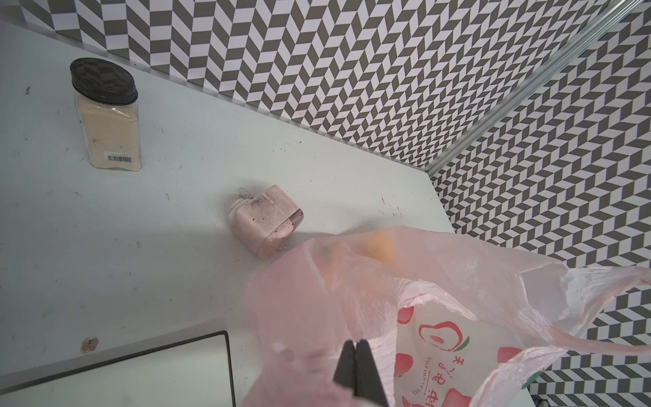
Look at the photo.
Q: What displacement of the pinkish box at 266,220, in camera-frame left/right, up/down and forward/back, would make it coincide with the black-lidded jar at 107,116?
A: 12.7 centimeters to the left, 9.6 centimeters up and 7.9 centimeters back
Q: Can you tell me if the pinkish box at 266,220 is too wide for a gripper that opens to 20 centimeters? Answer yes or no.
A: no
